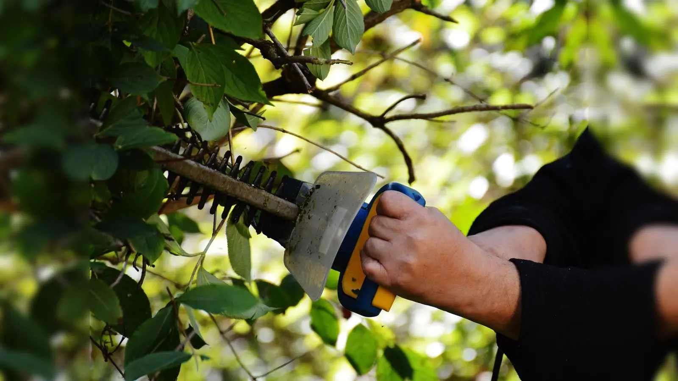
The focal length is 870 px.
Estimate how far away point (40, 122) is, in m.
0.638
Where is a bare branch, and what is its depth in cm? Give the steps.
Pixel: (458, 112)
Edge pixels: (384, 119), (532, 105)
Size in pixels = sqrt((532 - 384)^2 + (119 - 105)^2) = 149 px
Actual size: about 23.1 cm
Depth = focal length * actual size / size in pixels = 870 * 23.1 / 149 = 134.9 cm
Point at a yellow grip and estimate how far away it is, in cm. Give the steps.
Pixel: (357, 269)
Edge pixels: (374, 306), (377, 196)
Size in pixels = sqrt((377 - 374)^2 + (306 - 196)^2) = 110 px
Actual size: about 13.8 cm
Depth = focal length * actual size / size in pixels = 870 * 13.8 / 110 = 109.1 cm
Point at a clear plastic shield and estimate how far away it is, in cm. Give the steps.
Pixel: (325, 226)
Edge pixels: (300, 284), (350, 173)
Size in pixels = sqrt((350 - 300)^2 + (284 - 173)^2) = 122 px
Actual size: about 14.7 cm
Depth = focal length * actual size / size in pixels = 870 * 14.7 / 122 = 104.8 cm
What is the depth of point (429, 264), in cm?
101.3
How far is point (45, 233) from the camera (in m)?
0.641
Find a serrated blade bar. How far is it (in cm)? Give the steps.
Pixel: (226, 184)
Edge pixels: (151, 150), (298, 214)
Size in pixels = sqrt((298 - 151)^2 + (214 - 150)^2) = 160 px
Actual size: about 17.9 cm
Depth = focal length * actual size / size in pixels = 870 * 17.9 / 160 = 97.3 cm
